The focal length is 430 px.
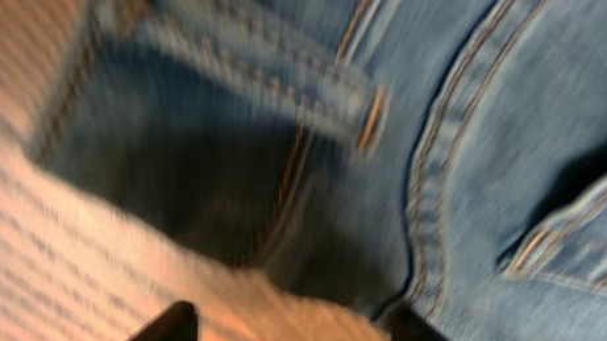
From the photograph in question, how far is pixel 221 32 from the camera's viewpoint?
0.086 meters

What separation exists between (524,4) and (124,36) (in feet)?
0.265

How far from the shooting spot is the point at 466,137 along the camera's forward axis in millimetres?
96

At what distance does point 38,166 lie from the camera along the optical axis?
0.103m

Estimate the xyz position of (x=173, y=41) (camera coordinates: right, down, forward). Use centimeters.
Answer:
(-2.7, -2.6, 8.7)

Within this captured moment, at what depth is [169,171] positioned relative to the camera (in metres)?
0.102

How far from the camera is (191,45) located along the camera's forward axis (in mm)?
88

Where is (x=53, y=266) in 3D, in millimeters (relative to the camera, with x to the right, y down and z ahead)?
(-68, 26, 114)

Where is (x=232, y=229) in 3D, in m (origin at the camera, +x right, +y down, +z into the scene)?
(-0.018, 0.015, 0.110)

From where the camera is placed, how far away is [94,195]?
10.8 centimetres

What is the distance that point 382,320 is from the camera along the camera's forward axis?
0.437ft

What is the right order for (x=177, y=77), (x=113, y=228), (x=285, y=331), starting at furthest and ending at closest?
(x=285, y=331), (x=113, y=228), (x=177, y=77)

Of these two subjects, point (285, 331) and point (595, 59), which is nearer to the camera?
point (595, 59)

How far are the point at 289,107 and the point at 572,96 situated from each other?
0.062 metres

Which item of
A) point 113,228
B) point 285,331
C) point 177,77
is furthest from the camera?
point 285,331

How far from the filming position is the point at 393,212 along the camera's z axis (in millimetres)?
105

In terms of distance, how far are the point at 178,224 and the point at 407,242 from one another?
0.059 m

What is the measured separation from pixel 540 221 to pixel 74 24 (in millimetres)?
117

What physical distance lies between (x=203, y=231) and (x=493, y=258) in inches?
2.96

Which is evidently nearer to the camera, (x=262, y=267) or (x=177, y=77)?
(x=177, y=77)

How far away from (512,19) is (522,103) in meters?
0.019

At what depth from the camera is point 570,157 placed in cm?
10.0

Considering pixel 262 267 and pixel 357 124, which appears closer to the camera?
pixel 357 124
